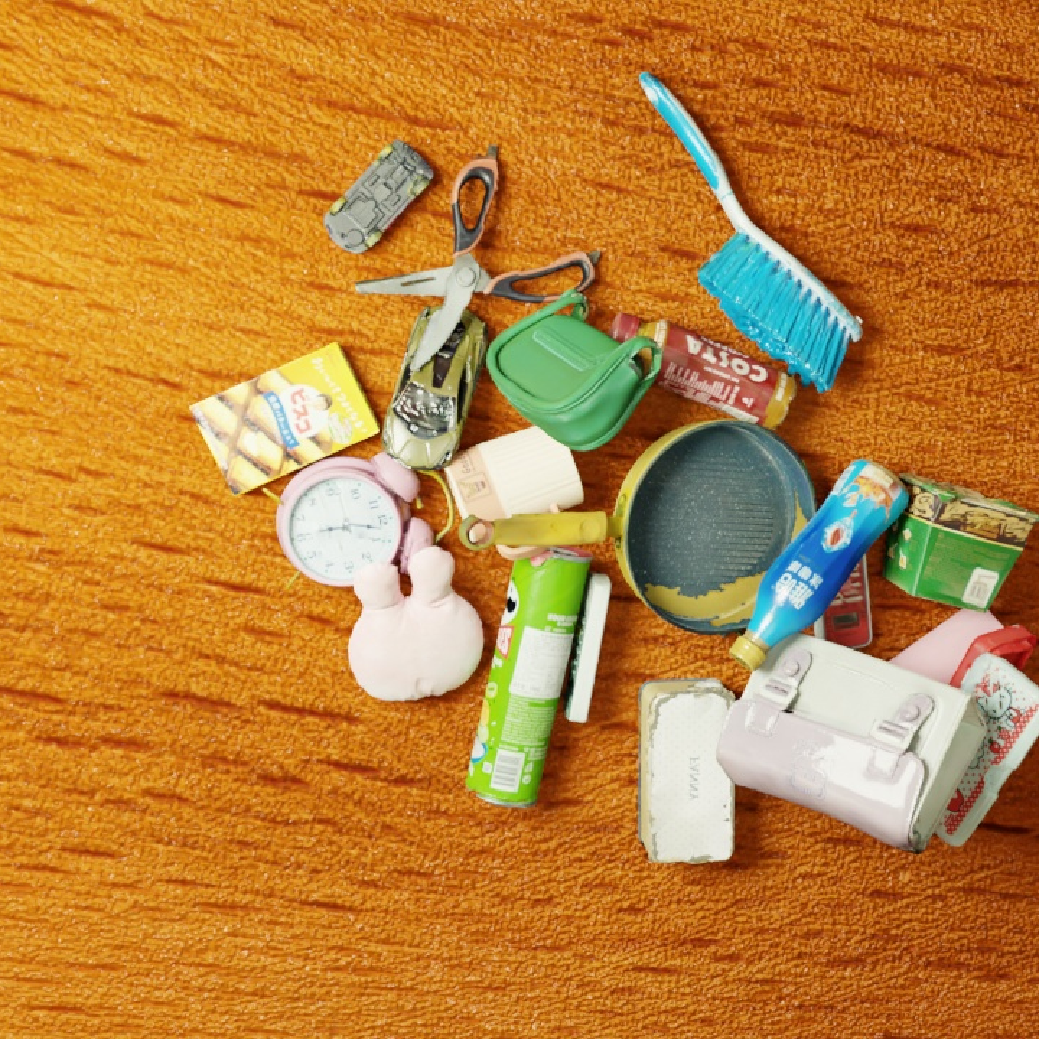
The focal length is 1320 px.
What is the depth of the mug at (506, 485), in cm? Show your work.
Opposite edges: (449, 464), (540, 551)
Physical size parallel to the image plane ≈ 11.1 cm
Apparent size = √((540 - 449)² + (551 - 464)²) = 126 px
Distance = focal length × physical size / apparent size = 1320 × 11.1 / 126 = 116.3 cm
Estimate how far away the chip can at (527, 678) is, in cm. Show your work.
Opposite edges: (555, 550), (499, 804)
Physical size parallel to the image plane ≈ 23.7 cm
Apparent size = √((555 - 499)² + (804 - 550)²) = 260 px
Distance = focal length × physical size / apparent size = 1320 × 23.7 / 260 = 120.3 cm
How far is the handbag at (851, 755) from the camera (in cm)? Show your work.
Opposite edges: (737, 700), (958, 784)
Physical size parallel to the image plane ≈ 20.9 cm
Apparent size = √((958 - 737)² + (784 - 700)²) = 236 px
Distance = focal length × physical size / apparent size = 1320 × 20.9 / 236 = 116.9 cm
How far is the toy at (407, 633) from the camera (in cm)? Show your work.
Opposite edges: (420, 550), (419, 700)
Physical size parallel to the image plane ≈ 13.3 cm
Apparent size = √((420 - 419)² + (700 - 550)²) = 150 px
Distance = focal length × physical size / apparent size = 1320 × 13.3 / 150 = 117.0 cm
